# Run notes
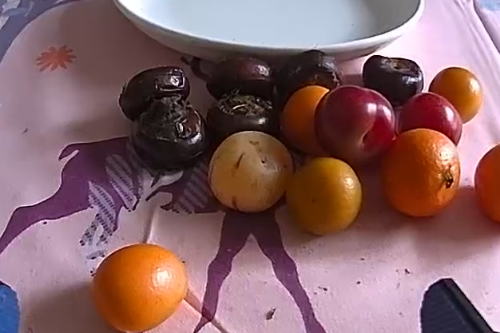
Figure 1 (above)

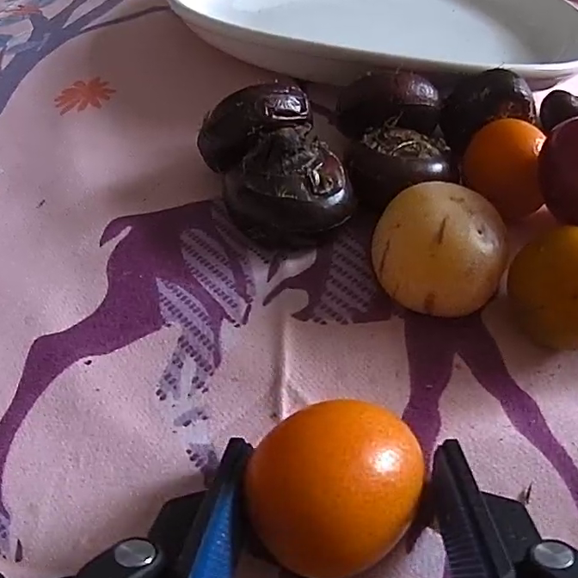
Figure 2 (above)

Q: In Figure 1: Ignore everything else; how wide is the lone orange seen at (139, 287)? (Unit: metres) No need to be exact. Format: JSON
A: {"result_m": 0.04}
